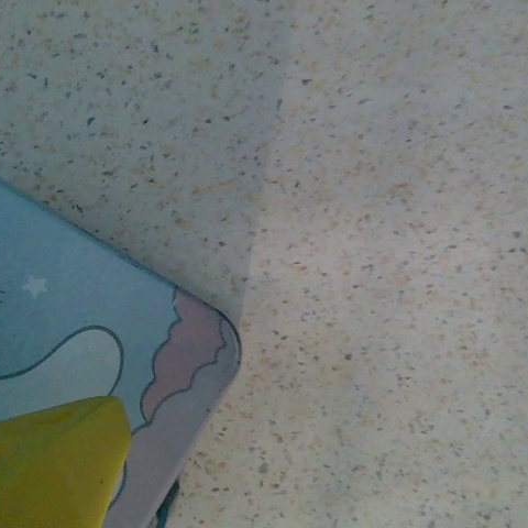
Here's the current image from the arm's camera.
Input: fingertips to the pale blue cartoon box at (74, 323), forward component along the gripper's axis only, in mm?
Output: 26 millimeters
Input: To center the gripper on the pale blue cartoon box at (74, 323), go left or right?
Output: Left
